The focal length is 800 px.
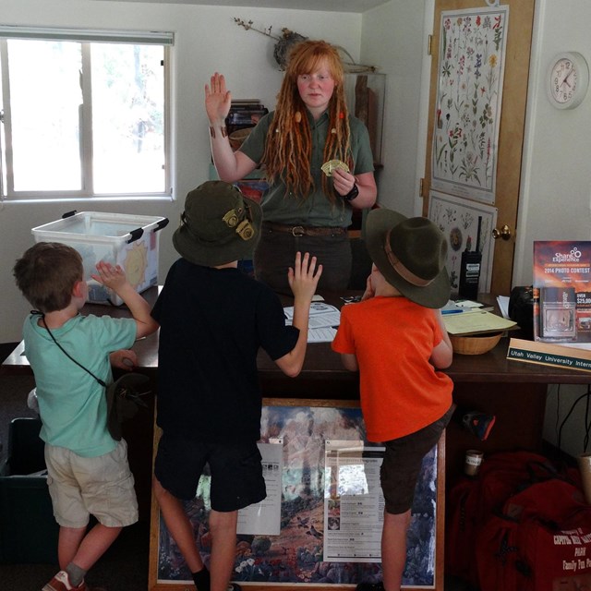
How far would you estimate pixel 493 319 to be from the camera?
2.46 meters

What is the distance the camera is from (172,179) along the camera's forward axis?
16.8 ft

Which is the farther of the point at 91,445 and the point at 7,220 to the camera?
the point at 7,220

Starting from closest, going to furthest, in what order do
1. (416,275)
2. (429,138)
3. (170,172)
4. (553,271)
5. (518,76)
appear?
(416,275), (553,271), (518,76), (429,138), (170,172)

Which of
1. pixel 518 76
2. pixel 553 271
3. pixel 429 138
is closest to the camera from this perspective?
pixel 553 271

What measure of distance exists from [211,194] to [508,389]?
1.26 m

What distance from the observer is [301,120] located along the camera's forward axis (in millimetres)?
2799

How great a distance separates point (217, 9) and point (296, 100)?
232cm

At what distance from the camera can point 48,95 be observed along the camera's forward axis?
4.83 m

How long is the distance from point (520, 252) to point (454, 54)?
1087 mm

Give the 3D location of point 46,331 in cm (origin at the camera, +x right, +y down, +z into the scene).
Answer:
(-64, 9, 207)

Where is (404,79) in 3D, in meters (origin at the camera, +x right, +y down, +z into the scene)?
(0.60, -1.18, 4.41)

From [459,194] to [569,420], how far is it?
1.21m

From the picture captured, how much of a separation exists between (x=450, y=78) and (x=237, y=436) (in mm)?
2528

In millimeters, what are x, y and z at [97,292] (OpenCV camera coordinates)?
(-661, -11, 2680)

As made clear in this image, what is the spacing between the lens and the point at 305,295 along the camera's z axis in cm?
201

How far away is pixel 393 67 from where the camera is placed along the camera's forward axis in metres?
4.55

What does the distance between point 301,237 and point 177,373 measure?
100 cm

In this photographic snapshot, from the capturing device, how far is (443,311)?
2.48 m

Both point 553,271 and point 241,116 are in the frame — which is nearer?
point 553,271

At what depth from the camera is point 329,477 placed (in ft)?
8.04

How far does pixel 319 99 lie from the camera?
272 centimetres
